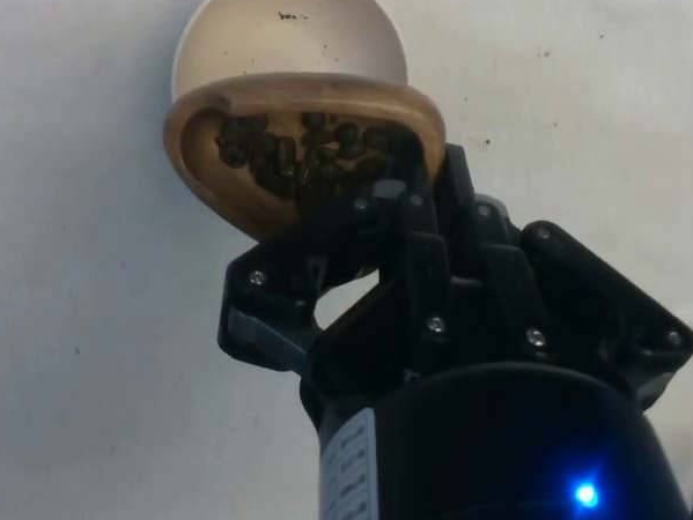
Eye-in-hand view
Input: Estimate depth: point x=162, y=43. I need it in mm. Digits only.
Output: 381
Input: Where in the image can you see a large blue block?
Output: not found
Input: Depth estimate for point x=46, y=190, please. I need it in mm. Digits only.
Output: 404
